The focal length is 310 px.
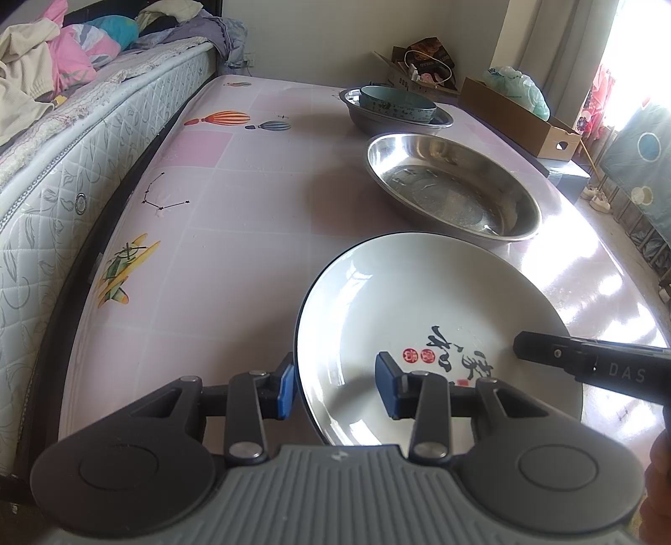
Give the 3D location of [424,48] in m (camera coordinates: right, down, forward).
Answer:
(0.496, -1.277, 1.398)

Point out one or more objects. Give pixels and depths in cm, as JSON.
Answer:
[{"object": "white plate", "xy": [424, 318], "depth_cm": 19.6}, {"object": "mattress", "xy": [84, 167], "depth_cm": 45.1}]

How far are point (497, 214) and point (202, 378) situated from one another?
324mm

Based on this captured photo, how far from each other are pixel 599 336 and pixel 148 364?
1.221 ft

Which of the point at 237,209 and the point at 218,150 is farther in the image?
the point at 218,150

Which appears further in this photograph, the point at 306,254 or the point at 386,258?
the point at 306,254

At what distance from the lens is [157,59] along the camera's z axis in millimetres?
679

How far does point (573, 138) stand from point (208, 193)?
3.606 feet

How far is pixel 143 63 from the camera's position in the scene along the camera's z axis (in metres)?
0.630

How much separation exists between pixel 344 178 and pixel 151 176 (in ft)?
0.688

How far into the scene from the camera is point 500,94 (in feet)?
2.586

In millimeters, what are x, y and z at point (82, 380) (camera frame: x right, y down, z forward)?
(-162, 66, 143)

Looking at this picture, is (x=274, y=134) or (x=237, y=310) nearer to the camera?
(x=237, y=310)

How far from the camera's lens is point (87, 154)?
1.485 feet

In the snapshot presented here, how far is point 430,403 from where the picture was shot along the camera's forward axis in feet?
0.265

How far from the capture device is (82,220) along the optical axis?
467 mm

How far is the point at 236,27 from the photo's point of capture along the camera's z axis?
118.5cm

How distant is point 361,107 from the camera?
1.204 ft
